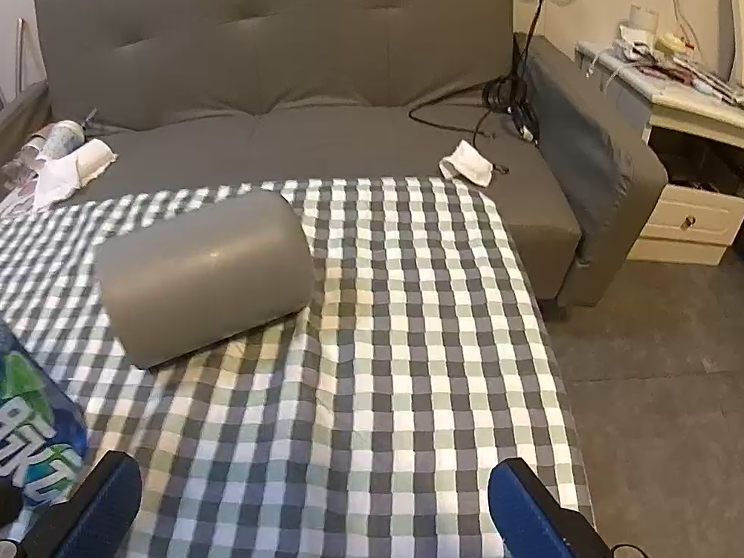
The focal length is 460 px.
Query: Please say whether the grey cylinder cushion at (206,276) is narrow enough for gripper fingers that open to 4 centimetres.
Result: No.
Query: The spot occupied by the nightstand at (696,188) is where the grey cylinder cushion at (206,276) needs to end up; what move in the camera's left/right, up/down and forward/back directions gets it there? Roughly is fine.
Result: Right 100 centimetres / up 33 centimetres / forward 60 centimetres.
